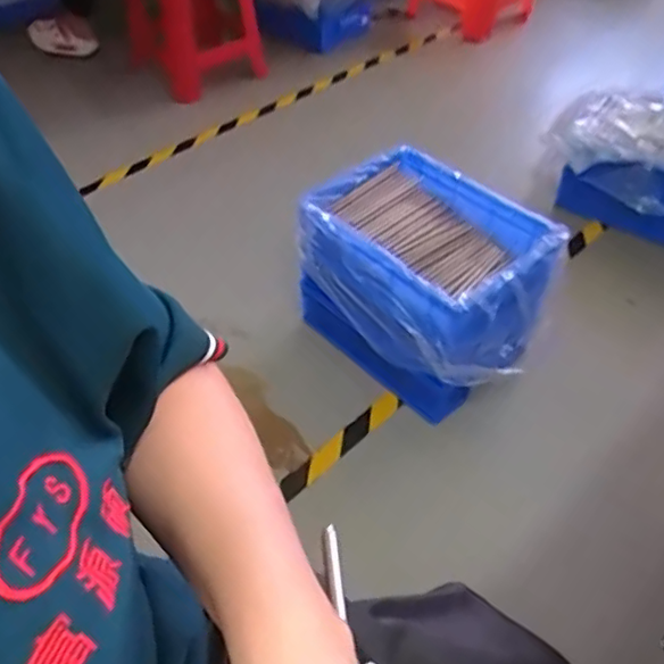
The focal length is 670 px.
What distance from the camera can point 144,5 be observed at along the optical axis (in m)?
1.88

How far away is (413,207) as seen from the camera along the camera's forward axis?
1.26 meters

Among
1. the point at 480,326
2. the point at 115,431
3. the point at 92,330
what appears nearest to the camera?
the point at 92,330

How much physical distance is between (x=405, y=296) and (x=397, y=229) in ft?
0.62

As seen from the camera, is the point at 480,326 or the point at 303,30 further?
the point at 303,30

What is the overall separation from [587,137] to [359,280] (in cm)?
70.3

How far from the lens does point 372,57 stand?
2.00 metres

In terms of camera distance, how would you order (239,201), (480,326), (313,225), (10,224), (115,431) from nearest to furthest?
(10,224)
(115,431)
(480,326)
(313,225)
(239,201)

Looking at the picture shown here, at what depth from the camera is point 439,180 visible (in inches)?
49.75

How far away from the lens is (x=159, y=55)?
75.57 inches

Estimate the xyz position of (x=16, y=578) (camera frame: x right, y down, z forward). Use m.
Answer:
(-0.090, 0.070, 0.190)

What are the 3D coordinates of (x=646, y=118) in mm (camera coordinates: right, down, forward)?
(701, -476, 1485)

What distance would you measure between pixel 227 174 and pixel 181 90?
1.375ft

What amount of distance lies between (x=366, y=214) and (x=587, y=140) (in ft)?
1.93

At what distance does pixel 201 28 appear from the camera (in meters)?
1.85

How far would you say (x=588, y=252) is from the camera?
1605 mm

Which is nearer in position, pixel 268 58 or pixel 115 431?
pixel 115 431

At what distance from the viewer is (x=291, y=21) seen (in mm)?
1930

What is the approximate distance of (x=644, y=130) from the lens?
4.812ft

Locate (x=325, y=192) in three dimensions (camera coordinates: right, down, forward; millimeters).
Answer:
(-12, -264, 1260)

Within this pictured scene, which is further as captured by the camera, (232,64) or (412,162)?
(232,64)

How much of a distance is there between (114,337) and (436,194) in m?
1.12

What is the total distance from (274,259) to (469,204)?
1183 millimetres
